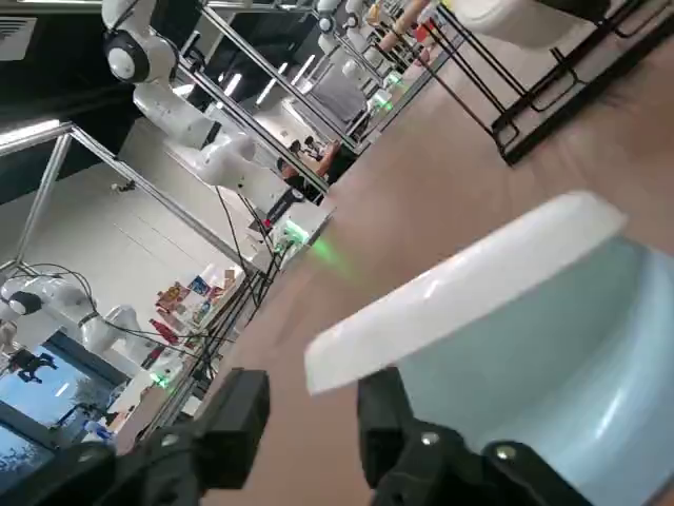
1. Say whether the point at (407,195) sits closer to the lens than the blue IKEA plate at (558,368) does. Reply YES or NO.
NO
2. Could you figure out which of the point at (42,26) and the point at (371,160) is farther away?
the point at (42,26)
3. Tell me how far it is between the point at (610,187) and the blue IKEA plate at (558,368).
0.154 meters
